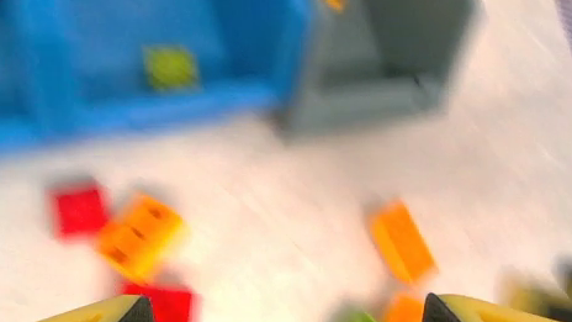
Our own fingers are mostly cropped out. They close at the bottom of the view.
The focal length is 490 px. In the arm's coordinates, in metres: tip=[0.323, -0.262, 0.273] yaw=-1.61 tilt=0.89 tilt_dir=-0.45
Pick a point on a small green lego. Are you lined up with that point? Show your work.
Small green lego: pixel (170, 67)
Going straight down, the gripper lands at: (108, 313)
Offset right in the picture ≈ 0.022 m
Offset up in the picture ≈ 0.166 m
Picture right, in the arm's axes = (cos(yaw), sin(yaw)) = (cos(-1.61), sin(-1.61)) = (-0.039, -0.999)
Picture up, in the arm's axes = (-sin(yaw), cos(yaw)) = (0.999, -0.039)
Move = offset right × picture right + offset up × picture up = 0.022 × (-0.039, -0.999) + 0.166 × (0.999, -0.039) = (0.165, -0.028) m
New position = tip + move = (0.323, -0.262) + (0.165, -0.028) = (0.488, -0.290) m
Length of the move = √(0.165² + (-0.028)²) = 0.167 m
Lined up (within 0.02 m)? 0.167 ≥ 0.02, so no
